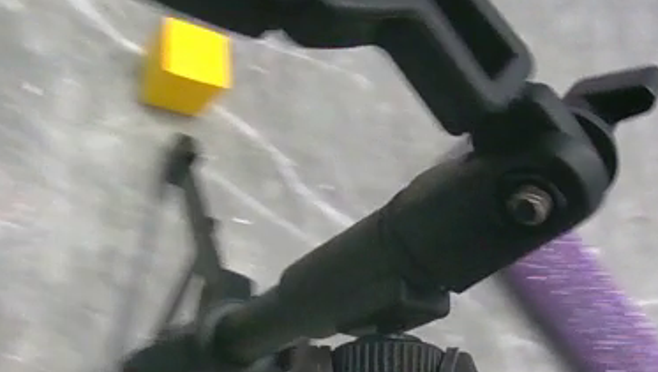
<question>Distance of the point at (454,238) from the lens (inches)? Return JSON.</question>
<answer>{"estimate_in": 4.9}</answer>
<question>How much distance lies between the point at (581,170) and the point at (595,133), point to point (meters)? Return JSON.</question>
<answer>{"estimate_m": 0.015}</answer>
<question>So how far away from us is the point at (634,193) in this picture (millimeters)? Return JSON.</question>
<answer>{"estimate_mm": 511}</answer>
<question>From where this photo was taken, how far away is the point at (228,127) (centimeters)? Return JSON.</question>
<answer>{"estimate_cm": 33.9}</answer>
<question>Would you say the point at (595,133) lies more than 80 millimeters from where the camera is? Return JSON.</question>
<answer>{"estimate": true}</answer>
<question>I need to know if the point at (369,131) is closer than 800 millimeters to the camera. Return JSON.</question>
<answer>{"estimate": true}</answer>
